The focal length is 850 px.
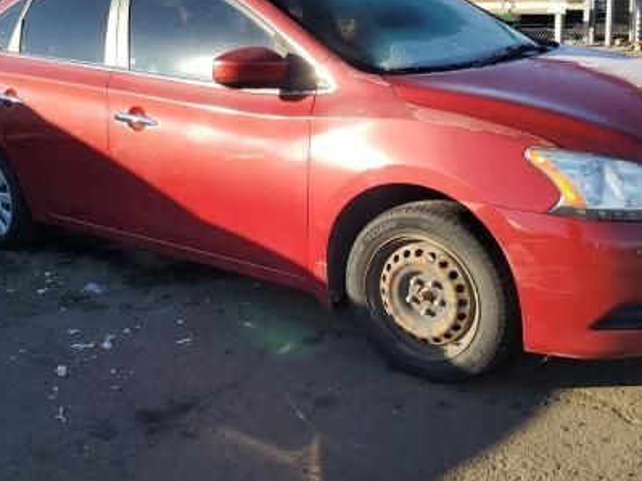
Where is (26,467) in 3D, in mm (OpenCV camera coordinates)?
(-1070, 824, 3091)

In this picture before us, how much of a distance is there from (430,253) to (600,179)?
28.5 inches

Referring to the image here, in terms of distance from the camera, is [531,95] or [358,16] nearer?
[531,95]

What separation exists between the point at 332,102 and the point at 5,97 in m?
2.40

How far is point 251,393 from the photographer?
3525 mm

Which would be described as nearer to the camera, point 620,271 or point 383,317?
point 620,271

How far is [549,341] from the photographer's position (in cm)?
316

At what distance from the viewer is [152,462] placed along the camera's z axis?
3084 millimetres

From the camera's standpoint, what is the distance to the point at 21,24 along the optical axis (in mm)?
5098

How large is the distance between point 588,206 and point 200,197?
1872mm

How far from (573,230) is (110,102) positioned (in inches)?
99.1

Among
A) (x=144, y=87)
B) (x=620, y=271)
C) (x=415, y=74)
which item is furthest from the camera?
(x=144, y=87)

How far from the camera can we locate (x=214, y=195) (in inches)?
158

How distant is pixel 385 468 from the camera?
295 centimetres

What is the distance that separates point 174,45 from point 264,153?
33.9 inches

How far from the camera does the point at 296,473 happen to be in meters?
2.96

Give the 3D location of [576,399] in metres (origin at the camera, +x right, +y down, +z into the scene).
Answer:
(1.00, 0.63, 3.36)

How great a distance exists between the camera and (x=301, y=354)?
3853 mm

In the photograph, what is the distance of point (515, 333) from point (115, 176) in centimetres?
229

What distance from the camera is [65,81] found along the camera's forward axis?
15.3 feet

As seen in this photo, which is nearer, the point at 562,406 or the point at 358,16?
the point at 562,406

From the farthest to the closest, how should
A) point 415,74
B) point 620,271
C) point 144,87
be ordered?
point 144,87
point 415,74
point 620,271

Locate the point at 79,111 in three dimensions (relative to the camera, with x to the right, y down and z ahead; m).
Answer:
(-1.29, -0.69, 4.55)
